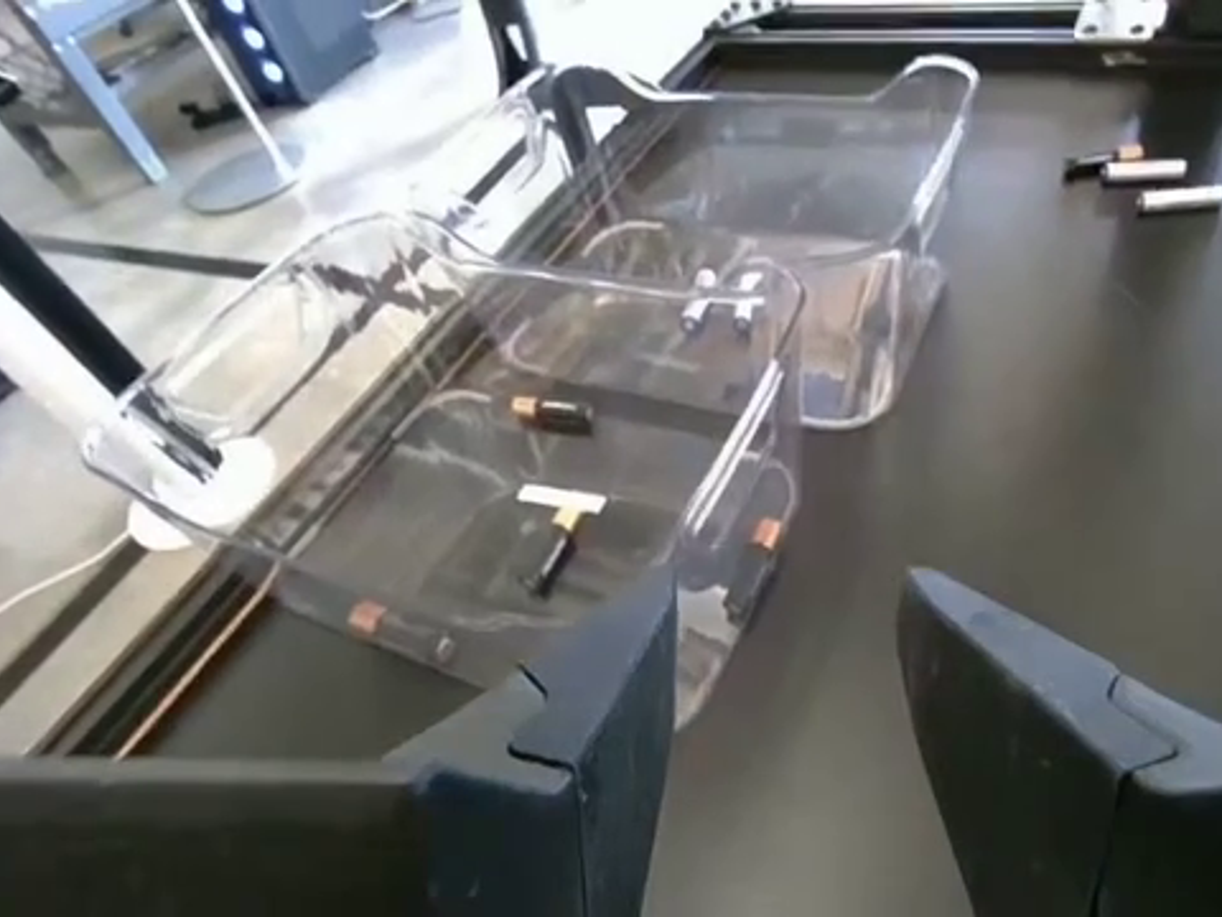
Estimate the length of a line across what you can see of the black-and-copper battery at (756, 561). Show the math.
True span ≈ 4.6 cm
Endpoints: (736, 625), (770, 521)
Span in the image = √((770 − 736)² + (625 − 521)²) = 109 px
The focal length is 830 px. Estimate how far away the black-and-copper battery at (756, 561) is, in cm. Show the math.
Depth = focal length × true span / span in the image = 830 × 4.6 / 109 = 35.0 cm
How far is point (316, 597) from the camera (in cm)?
34.8
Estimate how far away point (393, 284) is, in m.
0.43
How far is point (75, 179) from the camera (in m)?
3.00
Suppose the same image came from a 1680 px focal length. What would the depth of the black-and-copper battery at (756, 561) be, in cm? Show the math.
Depth = focal length × true span / span in the image = 1680 × 4.6 / 109 = 70.9 cm
